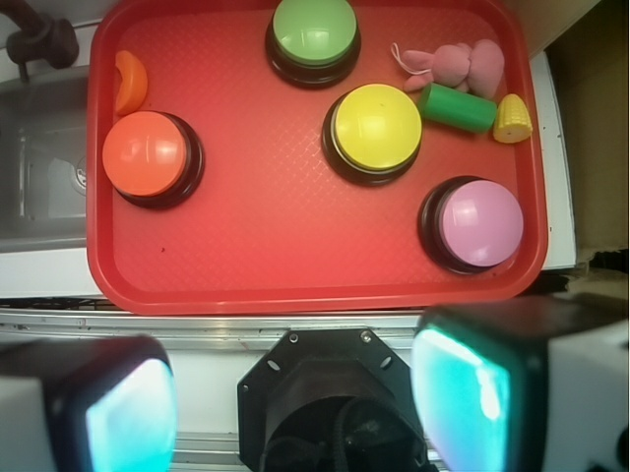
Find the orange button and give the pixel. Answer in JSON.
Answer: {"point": [149, 153]}
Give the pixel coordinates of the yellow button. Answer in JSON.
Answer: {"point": [374, 127]}
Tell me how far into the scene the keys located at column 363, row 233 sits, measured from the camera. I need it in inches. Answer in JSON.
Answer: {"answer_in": null}
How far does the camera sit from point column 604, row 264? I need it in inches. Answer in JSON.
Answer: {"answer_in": 11.2}
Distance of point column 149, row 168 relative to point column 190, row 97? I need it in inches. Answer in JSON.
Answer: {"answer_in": 3.3}
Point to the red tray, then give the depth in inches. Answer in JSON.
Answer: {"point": [267, 256], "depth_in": 11.5}
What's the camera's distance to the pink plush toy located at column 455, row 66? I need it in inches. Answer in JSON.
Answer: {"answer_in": 10.6}
